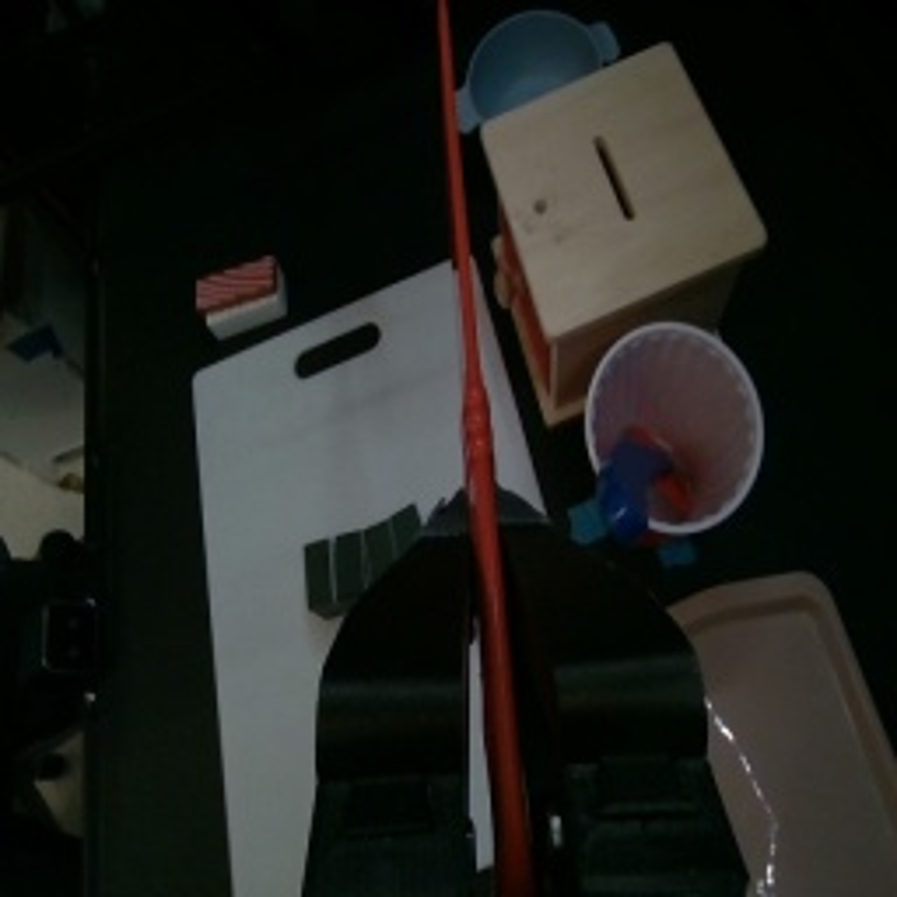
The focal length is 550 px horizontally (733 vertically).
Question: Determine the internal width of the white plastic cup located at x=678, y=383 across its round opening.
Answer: 90 mm

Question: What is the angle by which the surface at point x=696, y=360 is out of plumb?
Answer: 8°

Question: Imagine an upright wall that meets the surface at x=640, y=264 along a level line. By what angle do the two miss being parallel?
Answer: 88°

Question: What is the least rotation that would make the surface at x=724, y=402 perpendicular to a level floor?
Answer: 8°

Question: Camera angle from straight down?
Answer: 25°

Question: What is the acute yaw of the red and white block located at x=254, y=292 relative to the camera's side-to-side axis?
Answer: 9°

